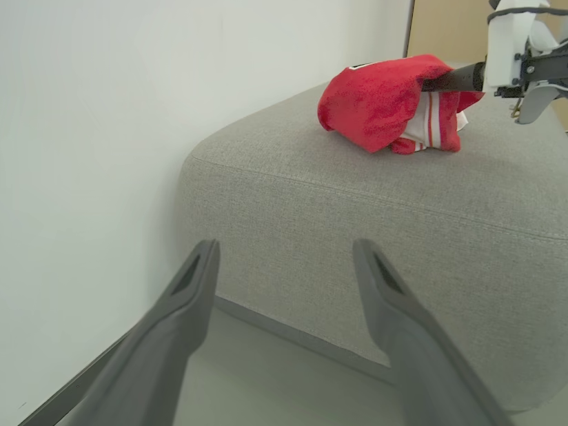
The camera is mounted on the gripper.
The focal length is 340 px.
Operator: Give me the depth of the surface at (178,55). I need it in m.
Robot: Roughly 0.491 metres
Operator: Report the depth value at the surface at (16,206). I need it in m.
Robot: Roughly 0.366 metres
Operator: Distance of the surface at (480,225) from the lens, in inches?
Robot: Roughly 12.5 inches
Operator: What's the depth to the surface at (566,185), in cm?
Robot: Roughly 33.2 centimetres
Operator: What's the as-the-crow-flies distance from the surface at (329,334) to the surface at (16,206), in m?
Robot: Roughly 0.394 metres
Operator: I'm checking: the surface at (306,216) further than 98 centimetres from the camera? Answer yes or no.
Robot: No
